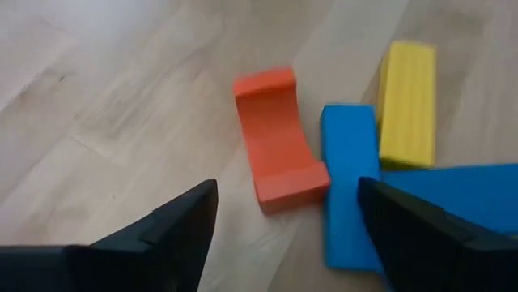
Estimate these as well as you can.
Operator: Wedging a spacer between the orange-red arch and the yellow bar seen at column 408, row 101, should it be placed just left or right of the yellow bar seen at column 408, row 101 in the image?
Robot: left
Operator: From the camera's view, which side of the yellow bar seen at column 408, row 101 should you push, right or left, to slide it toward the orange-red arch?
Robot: right
